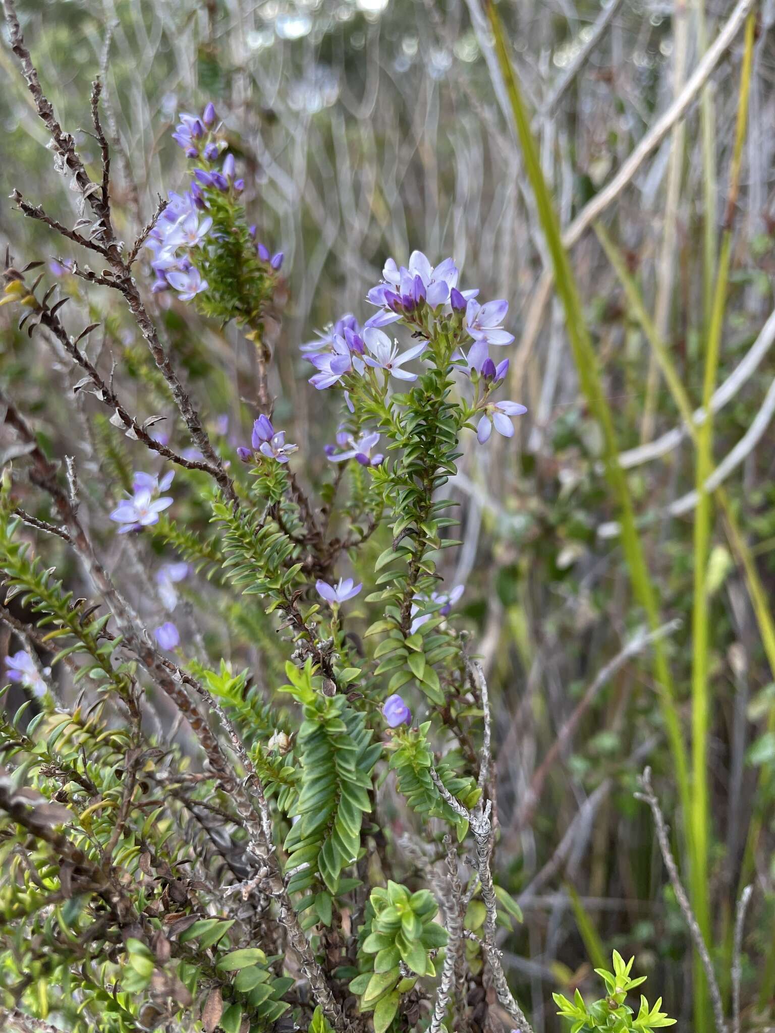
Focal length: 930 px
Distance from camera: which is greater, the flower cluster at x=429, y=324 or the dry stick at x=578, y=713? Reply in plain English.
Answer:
The dry stick sits farther back.
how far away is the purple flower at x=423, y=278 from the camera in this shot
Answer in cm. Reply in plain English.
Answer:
I'd say 25.2 centimetres.
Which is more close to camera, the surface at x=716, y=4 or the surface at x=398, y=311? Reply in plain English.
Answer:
That's the surface at x=398, y=311.
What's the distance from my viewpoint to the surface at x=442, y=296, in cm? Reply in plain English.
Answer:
Roughly 24.4 centimetres from the viewpoint.
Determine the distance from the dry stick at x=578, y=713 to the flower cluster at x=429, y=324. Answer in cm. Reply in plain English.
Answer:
I get 34.0 centimetres.
